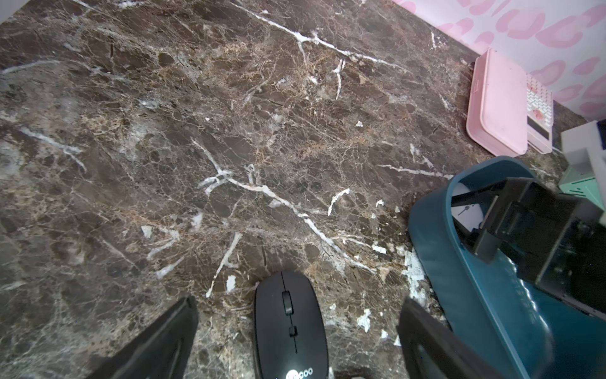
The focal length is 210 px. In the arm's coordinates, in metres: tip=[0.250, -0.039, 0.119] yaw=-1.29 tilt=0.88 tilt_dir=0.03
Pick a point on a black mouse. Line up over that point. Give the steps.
Black mouse: at (291, 348)
Spot straight below the gripper: (264, 294)
Error right in the picture: about 0.021 m
Error up in the picture: about -0.034 m
Picture right, in the arm's axes = (cos(yaw), sin(yaw)) = (cos(-1.29), sin(-1.29)) = (0.277, -0.961)
Picture up, in the arm's axes = (-sin(yaw), cos(yaw)) = (0.961, 0.277)
Move = error right * picture right + error up * picture up = 0.021 * (0.277, -0.961) + (-0.034) * (0.961, 0.277) = (-0.027, -0.030) m
New position = tip + move = (0.250, -0.039) + (-0.027, -0.030) = (0.223, -0.069) m
Length of the move = sqrt((-0.027)^2 + (-0.030)^2) = 0.040 m
Lined up to begin with (within 0.02 m)? 0.040 >= 0.02, so no
